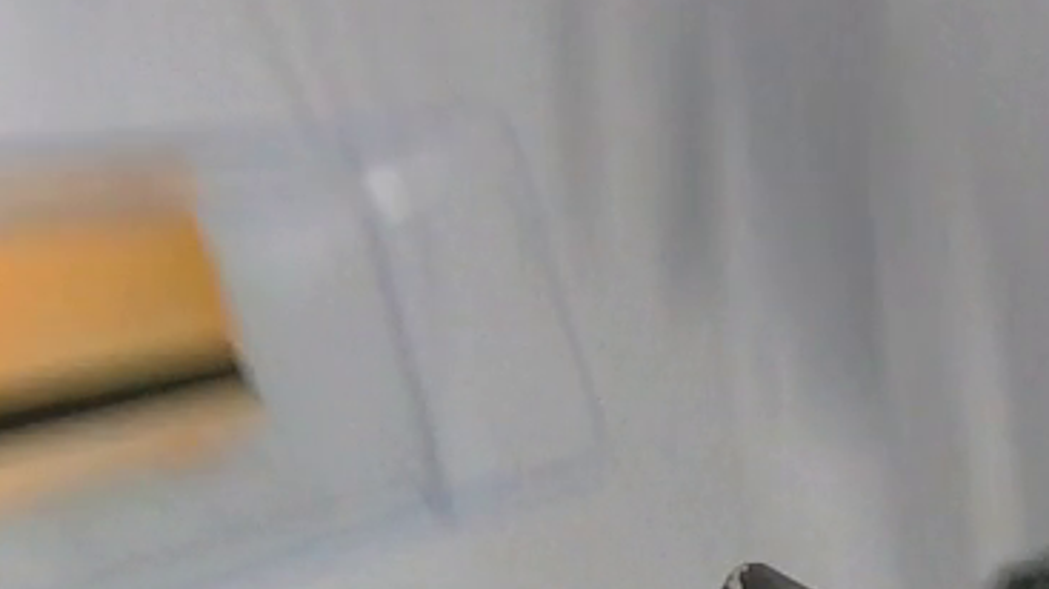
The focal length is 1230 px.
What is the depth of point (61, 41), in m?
0.308
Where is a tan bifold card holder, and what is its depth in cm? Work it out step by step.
Position in the image: (32, 318)
Edge pixels: (14, 176), (65, 492)
Span in pixels = √((65 − 14)² + (492 − 176)²) = 320 px
Actual span ≈ 7.7 cm
Distance from the camera = focal length × actual span ÷ span in pixels = 1230 × 7.7 ÷ 320 = 29.6 cm
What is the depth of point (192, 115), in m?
0.330
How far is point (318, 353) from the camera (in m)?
0.343
